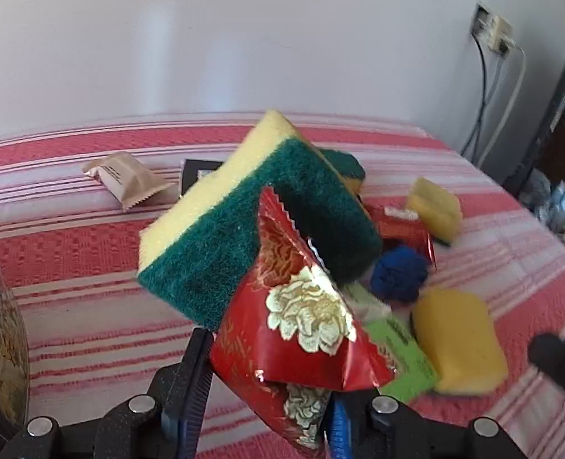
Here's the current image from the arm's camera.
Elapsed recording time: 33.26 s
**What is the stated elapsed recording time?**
33.26 s

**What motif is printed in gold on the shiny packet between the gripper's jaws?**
A flower

**How far away from the viewer does the spot at (x=254, y=23) sit? No need to be exact.**
About 415 mm.

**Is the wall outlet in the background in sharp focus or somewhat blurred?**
Somewhat blurred

**I need to know if the spot at (x=256, y=360) is closer than 56 mm to the camera.**
No

**Range to the striped red cloth near (x=98, y=312)? No need to be exact.**
208 mm from the camera.

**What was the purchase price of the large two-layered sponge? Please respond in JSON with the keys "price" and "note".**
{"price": null, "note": "The price cannot be determined from the photo."}

